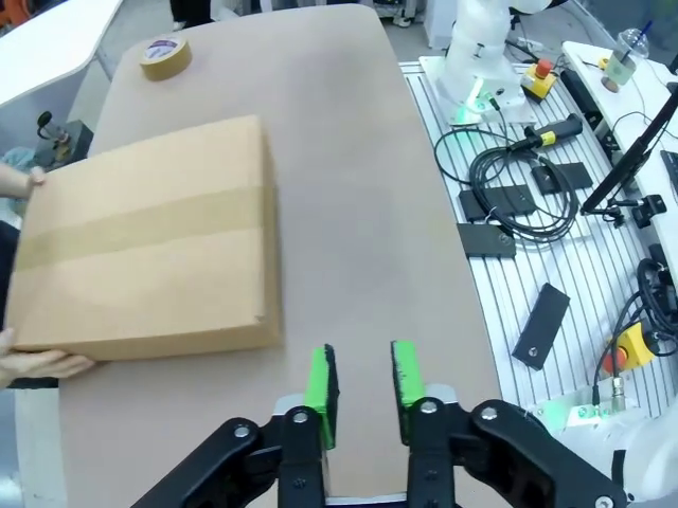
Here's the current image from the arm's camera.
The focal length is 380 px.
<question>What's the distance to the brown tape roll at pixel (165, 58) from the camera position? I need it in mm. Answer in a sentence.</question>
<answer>Seen from the camera, the brown tape roll at pixel (165, 58) lies at a depth of 625 mm.</answer>
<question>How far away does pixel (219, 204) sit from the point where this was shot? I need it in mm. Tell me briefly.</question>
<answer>The z-distance from the camera to pixel (219, 204) is 380 mm.</answer>
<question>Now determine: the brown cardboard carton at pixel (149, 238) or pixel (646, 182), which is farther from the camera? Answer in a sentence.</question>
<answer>Of the brown cardboard carton at pixel (149, 238) and pixel (646, 182), the one farther from the camera is pixel (646, 182).</answer>
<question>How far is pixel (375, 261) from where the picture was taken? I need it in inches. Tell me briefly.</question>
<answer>Pixel (375, 261) has a depth from the camera of 19.6 in.</answer>
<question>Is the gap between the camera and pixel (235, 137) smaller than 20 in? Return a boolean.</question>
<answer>true</answer>
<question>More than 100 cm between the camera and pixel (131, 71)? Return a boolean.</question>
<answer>false</answer>
